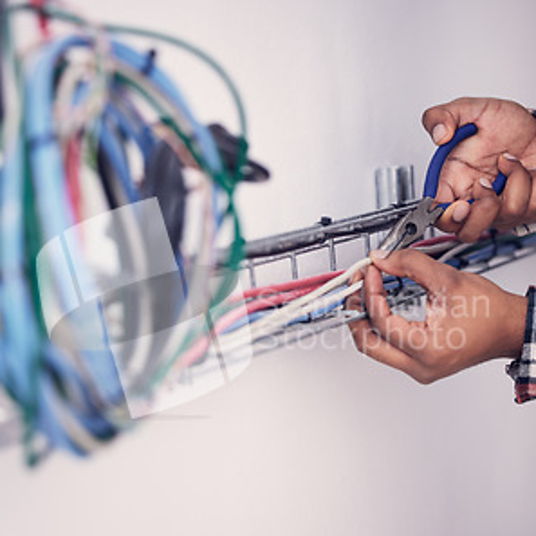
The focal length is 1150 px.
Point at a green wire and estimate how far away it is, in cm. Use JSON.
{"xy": [91, 156], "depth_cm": 83.4}
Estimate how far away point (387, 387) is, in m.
1.202
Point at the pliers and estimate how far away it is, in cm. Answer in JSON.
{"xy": [426, 203], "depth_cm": 105.3}
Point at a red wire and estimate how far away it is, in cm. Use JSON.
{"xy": [237, 316], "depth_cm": 94.8}
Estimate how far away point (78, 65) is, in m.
0.830
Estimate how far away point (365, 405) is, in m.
1.172
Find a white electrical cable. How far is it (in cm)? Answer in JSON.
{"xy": [289, 309], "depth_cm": 94.6}
